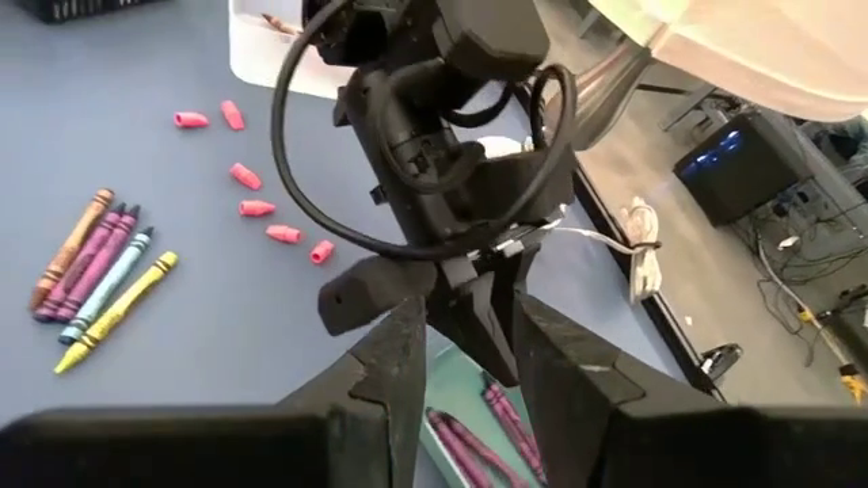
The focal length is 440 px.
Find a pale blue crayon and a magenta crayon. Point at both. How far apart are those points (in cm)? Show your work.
Pale blue crayon: at (88, 312), depth: about 26.2 cm
Magenta crayon: at (103, 258), depth: about 28.2 cm
Offset across the image: about 3.2 cm
Depth offset = 28.2 - 26.2 = 2.0 cm
Total distance = sqrt(offset across the image^2 + depth offset^2) = sqrt(3.2^2 + 2.0^2) = 3.8 cm
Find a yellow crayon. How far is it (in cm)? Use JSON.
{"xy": [79, 350], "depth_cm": 25.2}
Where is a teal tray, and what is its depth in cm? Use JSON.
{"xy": [456, 385], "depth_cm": 35.0}
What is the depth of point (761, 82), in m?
0.22
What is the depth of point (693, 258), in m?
2.48
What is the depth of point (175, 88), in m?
0.38
